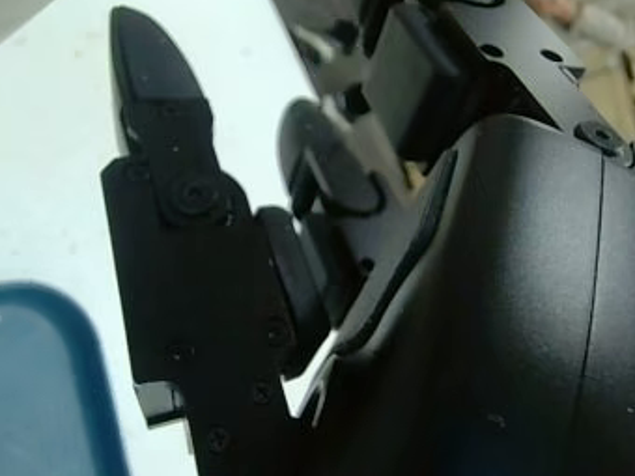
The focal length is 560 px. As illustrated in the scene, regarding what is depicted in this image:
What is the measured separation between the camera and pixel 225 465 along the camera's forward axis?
0.070m

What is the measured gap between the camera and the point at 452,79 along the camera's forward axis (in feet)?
0.306

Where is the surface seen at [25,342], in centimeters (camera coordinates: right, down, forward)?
(-11.9, 4.3, 22.8)

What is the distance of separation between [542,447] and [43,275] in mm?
242

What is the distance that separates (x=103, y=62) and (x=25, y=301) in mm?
157

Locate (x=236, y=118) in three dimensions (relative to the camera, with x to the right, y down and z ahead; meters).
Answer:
(-0.061, -0.090, 0.425)

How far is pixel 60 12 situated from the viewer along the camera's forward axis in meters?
0.305

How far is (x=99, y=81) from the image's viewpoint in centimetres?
31.6

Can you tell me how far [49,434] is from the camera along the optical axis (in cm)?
22.6

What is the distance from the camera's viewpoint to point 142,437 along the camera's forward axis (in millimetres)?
271

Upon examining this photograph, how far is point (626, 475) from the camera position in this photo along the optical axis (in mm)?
56

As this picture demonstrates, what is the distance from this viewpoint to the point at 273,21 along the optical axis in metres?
0.527

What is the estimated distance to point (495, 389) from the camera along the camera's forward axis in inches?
2.27

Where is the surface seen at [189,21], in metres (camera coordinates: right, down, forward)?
(-0.092, -0.155, 0.407)
